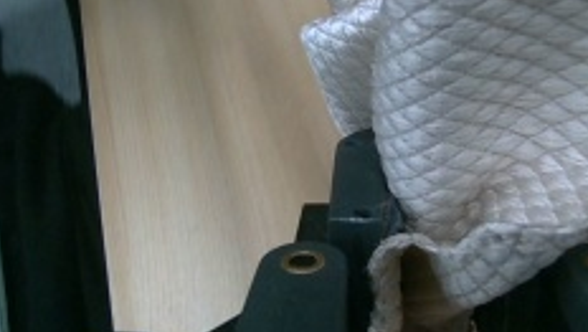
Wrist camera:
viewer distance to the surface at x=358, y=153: 3.5 inches.
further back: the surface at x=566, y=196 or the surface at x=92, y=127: The surface at x=92, y=127.
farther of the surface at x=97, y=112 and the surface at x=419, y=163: The surface at x=97, y=112.
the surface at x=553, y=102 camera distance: 2.5 inches.
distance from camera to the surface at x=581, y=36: 2.3 inches.
